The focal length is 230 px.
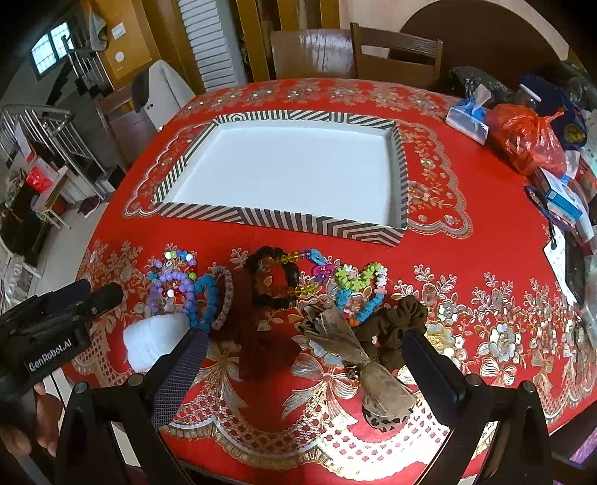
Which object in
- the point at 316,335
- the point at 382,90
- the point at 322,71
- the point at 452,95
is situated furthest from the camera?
the point at 322,71

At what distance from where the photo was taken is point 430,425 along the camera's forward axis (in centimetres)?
15.7

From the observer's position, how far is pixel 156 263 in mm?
251

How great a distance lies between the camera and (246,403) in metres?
0.185

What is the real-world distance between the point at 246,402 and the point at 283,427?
0.043m

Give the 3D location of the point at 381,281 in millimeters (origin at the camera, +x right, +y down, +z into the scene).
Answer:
(80, 17, 219)

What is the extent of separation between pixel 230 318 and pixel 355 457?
18.8 centimetres

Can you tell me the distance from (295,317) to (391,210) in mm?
169

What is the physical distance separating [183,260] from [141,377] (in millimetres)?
218

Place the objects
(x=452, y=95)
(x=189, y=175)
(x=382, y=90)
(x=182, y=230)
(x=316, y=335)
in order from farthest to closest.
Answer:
(x=452, y=95) → (x=382, y=90) → (x=189, y=175) → (x=182, y=230) → (x=316, y=335)

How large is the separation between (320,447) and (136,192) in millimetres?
476

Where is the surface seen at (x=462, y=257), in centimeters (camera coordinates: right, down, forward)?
(19.7, -0.8, 23.0)

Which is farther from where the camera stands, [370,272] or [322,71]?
[322,71]

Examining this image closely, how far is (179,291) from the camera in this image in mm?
238

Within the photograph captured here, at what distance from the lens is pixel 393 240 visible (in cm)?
22.8

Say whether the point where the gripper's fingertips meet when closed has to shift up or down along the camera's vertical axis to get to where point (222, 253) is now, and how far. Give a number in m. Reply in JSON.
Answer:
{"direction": "up", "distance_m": 0.048}

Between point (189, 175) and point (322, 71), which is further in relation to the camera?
point (322, 71)

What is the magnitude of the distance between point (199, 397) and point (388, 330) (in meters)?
0.197

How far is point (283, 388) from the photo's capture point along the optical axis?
0.190 metres

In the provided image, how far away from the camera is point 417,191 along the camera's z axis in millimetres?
277

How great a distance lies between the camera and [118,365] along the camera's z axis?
7.96 inches

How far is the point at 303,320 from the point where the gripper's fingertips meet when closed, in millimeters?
86

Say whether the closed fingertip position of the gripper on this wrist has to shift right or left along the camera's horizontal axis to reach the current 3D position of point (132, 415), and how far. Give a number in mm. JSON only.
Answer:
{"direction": "left", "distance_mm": 52}

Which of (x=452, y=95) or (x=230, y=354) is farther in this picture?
(x=452, y=95)

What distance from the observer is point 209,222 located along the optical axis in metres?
0.279

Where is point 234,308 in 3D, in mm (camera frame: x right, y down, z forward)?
(-67, 45, 221)

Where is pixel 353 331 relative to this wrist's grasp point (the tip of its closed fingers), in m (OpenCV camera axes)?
(0.045, 0.024, 0.066)
